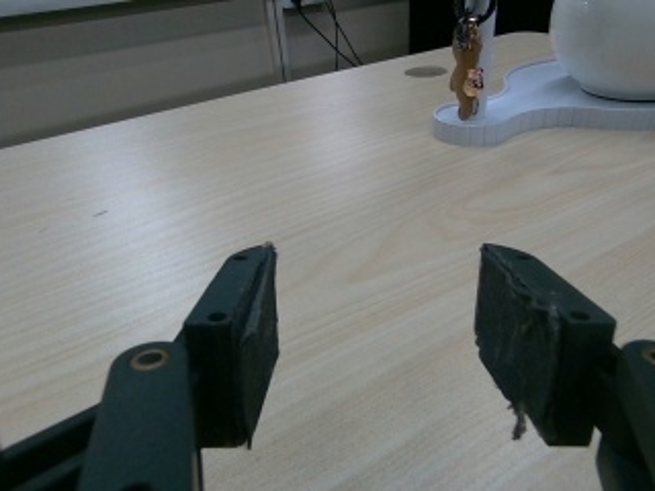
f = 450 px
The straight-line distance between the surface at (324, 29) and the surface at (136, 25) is 0.652 m.
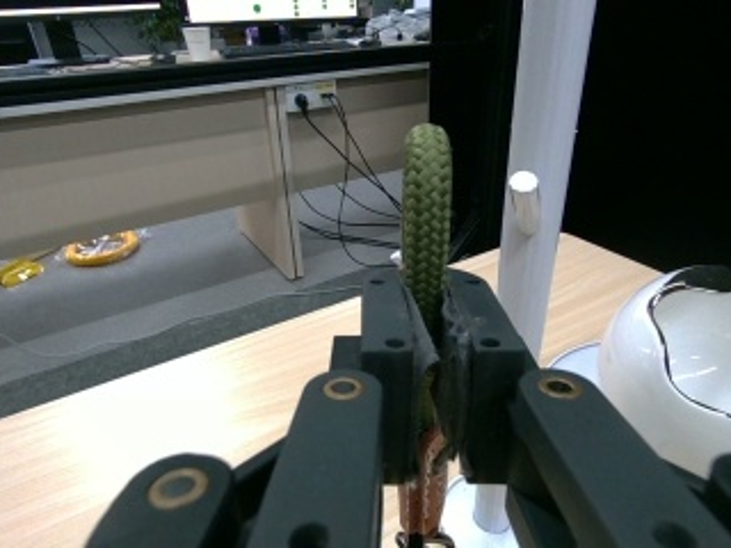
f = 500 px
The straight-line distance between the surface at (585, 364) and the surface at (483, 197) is 1.078 m.
